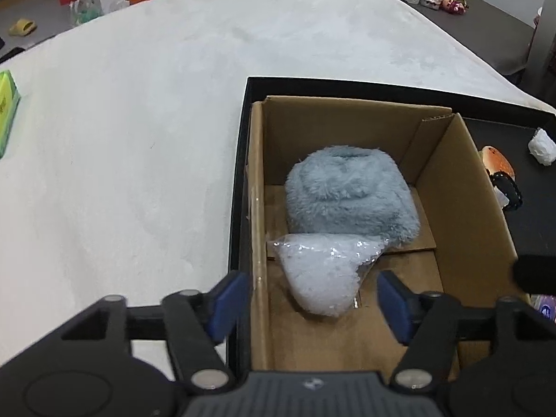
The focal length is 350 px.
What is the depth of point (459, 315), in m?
0.088
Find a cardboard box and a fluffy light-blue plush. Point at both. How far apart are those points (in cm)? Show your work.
Cardboard box: at (462, 255), depth ≈ 24.5 cm
Fluffy light-blue plush: at (340, 189), depth ≈ 21.9 cm
Offset across the image ≈ 10.9 cm
Depth offset = 24.5 − 21.9 = 2.6 cm
Total distance = √(offset across the image² + depth offset²) = √(10.9² + 2.6²) = 11.2 cm
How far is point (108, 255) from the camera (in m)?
0.258
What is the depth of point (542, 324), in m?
0.072
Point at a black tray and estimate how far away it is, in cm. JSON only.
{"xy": [504, 126], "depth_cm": 40.9}
